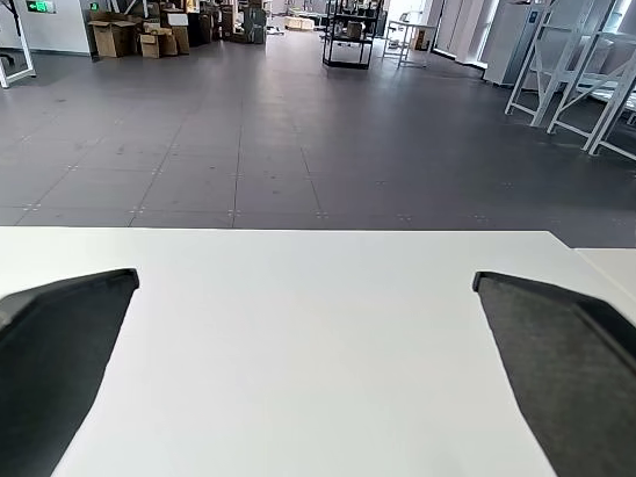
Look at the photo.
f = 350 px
### Distance of the surface at (450, 438) from the lens?
26.3 centimetres

### depth of the surface at (195, 359)
29.8 centimetres

### What's the distance to the surface at (452, 425) from the camera position?
27.2 centimetres

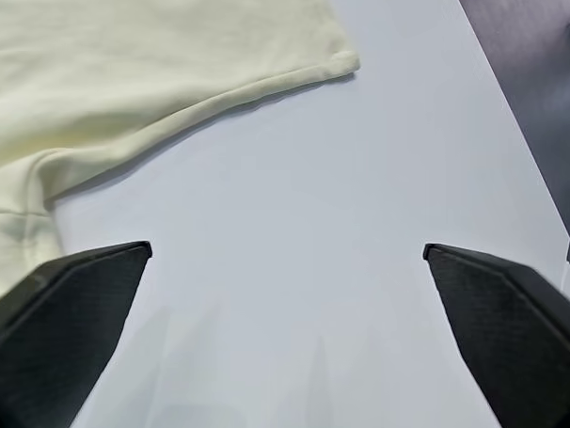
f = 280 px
### Distance of the surface at (213, 174) from the lens?
17.8 centimetres

### depth of the surface at (85, 119)
14.7 centimetres

### What's the distance to the surface at (356, 118) from the camera position?
25.3 centimetres

